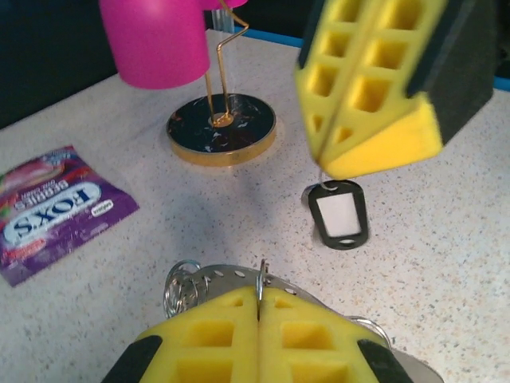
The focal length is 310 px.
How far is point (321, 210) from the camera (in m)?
0.119
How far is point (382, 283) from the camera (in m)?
0.276
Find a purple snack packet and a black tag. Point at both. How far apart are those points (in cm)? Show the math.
Purple snack packet: at (57, 203), depth ≈ 32.6 cm
Black tag: at (337, 207), depth ≈ 11.7 cm
Gap across the image ≈ 24.0 cm
Depth gap = 32.6 − 11.7 = 20.9 cm
Straight-line distance = √(gap across the image² + depth gap²) = √(24.0² + 20.9²) = 31.8 cm
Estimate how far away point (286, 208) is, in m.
0.344
